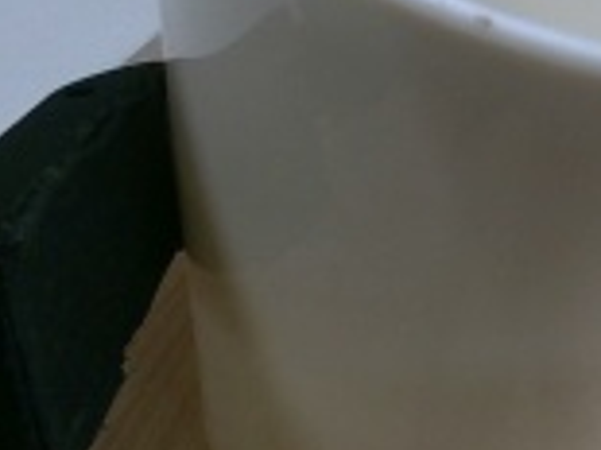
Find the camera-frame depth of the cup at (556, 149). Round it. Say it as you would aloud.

five centimetres

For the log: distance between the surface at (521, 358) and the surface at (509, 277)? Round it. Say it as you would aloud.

one centimetre

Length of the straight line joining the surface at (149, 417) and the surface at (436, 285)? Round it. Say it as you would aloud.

nine centimetres

